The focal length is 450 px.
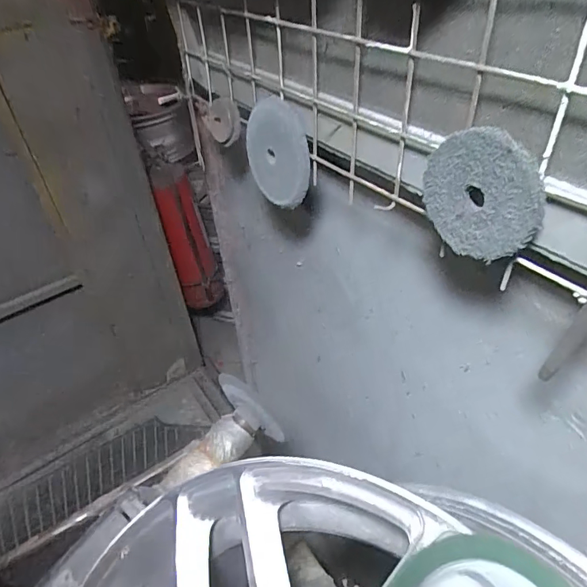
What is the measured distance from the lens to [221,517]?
1.293 feet

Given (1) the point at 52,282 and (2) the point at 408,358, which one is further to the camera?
(1) the point at 52,282

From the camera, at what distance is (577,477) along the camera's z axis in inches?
15.93

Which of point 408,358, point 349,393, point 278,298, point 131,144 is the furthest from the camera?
point 131,144

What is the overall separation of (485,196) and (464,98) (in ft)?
0.253

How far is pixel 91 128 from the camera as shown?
108.0 cm

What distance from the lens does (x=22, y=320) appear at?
1.265 metres

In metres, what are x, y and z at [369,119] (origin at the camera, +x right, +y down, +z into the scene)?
(0.062, -0.141, 0.367)

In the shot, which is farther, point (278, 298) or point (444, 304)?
point (278, 298)

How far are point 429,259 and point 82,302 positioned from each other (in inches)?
43.84

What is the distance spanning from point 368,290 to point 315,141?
18.9 cm

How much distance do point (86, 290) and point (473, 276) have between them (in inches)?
44.21

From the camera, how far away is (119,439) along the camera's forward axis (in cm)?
146.3

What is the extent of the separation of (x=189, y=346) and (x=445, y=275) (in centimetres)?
117.9

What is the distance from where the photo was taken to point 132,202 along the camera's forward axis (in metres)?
1.200

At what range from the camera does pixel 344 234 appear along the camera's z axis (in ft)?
1.760

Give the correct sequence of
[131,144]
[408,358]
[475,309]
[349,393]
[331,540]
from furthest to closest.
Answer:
1. [131,144]
2. [349,393]
3. [408,358]
4. [475,309]
5. [331,540]

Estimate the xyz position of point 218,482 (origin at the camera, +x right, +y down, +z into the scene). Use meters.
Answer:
(-0.060, 0.153, 0.367)

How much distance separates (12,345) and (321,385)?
1001 millimetres

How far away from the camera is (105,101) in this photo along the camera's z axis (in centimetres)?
106.4

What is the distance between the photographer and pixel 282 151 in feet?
1.555

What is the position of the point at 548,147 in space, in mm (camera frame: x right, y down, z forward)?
(146, -84, 260)

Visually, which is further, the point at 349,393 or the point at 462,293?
the point at 349,393
